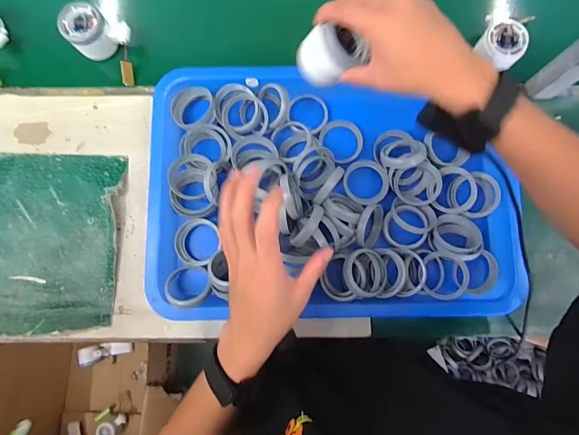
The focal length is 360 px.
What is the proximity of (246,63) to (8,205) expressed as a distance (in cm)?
63.0

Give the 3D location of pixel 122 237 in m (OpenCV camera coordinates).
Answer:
(-0.224, 0.027, 0.506)

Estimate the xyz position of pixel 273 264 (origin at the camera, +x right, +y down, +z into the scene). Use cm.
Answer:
(-1.2, 3.8, 30.0)

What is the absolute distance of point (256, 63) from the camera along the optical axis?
937 millimetres

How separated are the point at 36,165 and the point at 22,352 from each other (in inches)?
29.89

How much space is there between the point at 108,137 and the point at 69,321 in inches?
9.97

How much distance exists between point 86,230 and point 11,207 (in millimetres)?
111

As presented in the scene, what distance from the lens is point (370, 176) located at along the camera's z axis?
491 millimetres

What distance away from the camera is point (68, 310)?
497 mm

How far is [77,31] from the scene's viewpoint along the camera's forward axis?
1.686ft

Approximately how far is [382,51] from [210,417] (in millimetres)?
396

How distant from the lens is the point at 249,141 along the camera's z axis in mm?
482

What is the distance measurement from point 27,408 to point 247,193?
3.846 feet

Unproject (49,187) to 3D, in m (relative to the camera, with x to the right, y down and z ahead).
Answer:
(-0.332, -0.043, 0.525)

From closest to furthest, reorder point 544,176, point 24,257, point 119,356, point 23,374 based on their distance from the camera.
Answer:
point 544,176 < point 24,257 < point 23,374 < point 119,356

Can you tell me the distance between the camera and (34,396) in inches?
43.34

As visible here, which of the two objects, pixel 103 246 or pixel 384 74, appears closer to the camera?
pixel 384 74

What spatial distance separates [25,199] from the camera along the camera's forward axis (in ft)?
1.72

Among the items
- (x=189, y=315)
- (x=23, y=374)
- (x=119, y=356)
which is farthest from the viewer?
(x=119, y=356)

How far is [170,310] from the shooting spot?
1.520 feet

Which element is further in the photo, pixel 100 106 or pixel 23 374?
pixel 23 374

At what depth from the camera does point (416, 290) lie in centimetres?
45.1

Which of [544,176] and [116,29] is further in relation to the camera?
[116,29]
